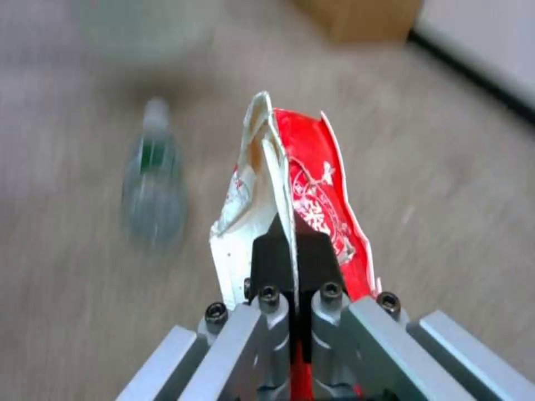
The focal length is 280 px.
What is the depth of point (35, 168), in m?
0.30
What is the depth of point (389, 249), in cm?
33.5
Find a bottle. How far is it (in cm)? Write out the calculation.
Position in the image: (152, 194)
Endpoints: (126, 173), (182, 173)
Apparent span = 182 - 126 = 56 px
Actual span: about 5.2 cm
Distance = focal length * actual span / apparent span = 280 * 5.2 / 56 = 26.0 cm
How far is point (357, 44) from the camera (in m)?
0.72
